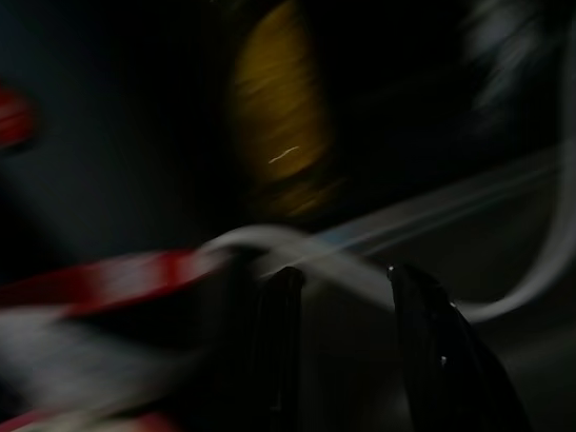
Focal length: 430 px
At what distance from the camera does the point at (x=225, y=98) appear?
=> 34.6 cm
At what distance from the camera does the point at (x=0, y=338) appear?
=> 17.8 cm
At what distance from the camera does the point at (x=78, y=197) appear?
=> 28.6 cm
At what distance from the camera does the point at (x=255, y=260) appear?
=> 34.7 cm
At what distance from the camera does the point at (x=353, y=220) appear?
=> 36.6 cm
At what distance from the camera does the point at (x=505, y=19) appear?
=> 33.7 cm
